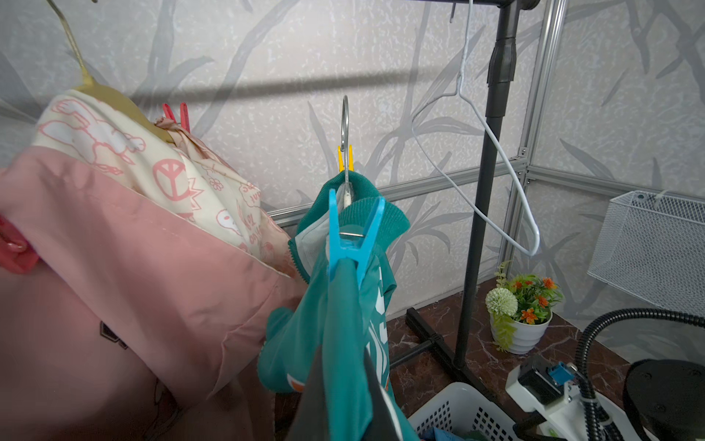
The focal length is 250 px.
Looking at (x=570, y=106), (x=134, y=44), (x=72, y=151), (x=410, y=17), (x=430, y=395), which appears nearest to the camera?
(x=72, y=151)

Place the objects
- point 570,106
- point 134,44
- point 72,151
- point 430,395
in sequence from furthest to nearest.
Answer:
point 570,106 → point 430,395 → point 134,44 → point 72,151

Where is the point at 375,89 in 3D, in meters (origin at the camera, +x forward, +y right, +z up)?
(0.545, 0.055, 0.268)

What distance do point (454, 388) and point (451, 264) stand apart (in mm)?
429

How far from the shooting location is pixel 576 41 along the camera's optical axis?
1.995 ft

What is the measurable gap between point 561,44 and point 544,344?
0.731m

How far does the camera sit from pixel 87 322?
0.536 feet

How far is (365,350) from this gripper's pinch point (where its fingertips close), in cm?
2.3

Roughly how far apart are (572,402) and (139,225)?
41.2 centimetres

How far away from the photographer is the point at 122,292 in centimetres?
17.8

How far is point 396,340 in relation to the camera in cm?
69.5

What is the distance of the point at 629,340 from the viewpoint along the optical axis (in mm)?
630

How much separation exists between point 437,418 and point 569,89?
79.3 centimetres

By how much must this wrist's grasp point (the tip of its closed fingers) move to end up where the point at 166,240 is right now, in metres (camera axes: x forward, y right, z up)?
(0.089, -0.137, 0.035)

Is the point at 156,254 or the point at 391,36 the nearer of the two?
the point at 156,254

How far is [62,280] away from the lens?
6.24 inches

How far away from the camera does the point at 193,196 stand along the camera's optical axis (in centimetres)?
20.3

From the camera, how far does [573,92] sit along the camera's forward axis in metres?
0.635

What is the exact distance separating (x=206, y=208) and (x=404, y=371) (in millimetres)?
601

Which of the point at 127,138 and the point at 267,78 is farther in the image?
the point at 267,78

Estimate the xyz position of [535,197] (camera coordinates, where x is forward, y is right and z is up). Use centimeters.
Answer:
(77.4, 57.8, 6.5)

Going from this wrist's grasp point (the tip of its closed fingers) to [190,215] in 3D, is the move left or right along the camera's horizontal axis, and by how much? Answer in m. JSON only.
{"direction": "left", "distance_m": 0.132}

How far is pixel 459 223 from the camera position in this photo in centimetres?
78.8

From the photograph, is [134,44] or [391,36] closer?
[134,44]

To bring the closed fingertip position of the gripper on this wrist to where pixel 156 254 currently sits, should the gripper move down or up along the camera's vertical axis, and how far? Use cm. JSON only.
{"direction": "up", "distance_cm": 2.6}

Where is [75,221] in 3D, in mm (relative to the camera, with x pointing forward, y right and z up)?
(157, -176, -1)

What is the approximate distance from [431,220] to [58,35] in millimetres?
805
